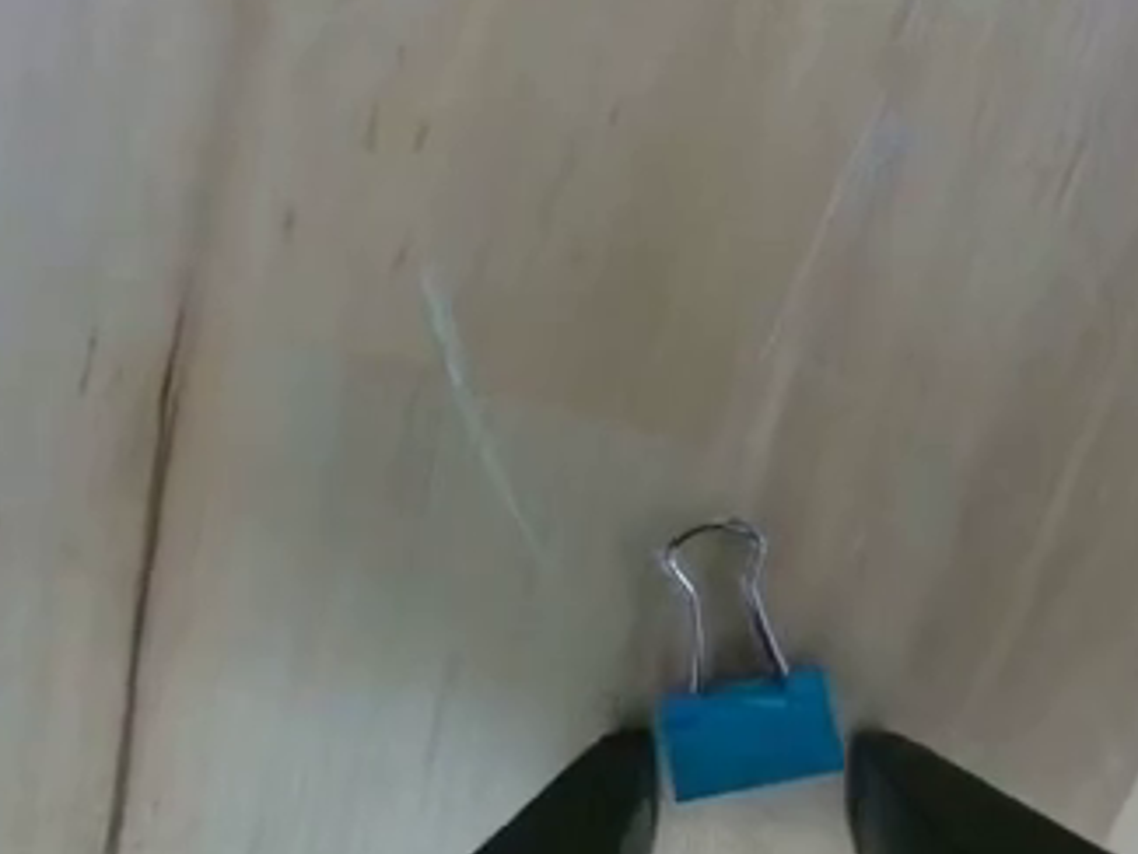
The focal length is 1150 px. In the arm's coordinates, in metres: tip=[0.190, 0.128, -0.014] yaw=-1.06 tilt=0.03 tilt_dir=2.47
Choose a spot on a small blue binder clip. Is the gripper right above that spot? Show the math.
Small blue binder clip: at (751, 729)
Where the gripper would land: (780, 773)
Error right in the picture: about -0.003 m
Error up in the picture: about 0.010 m
Picture right, in the arm's axes = (cos(yaw), sin(yaw)) = (cos(-1.06), sin(-1.06)) = (0.489, -0.872)
Picture up, in the arm's axes = (-sin(yaw), cos(yaw)) = (0.872, 0.489)
Move = error right * picture right + error up * picture up = -0.003 * (0.489, -0.872) + 0.010 * (0.872, 0.489) = (0.007, 0.008) m
Target = tip + move = (0.190, 0.128) + (0.007, 0.008) = (0.197, 0.136) m
Length of the move = sqrt(0.007^2 + 0.008^2) = 0.011 m
Lined up (within 0.02 m)? 0.011 < 0.02, so yes
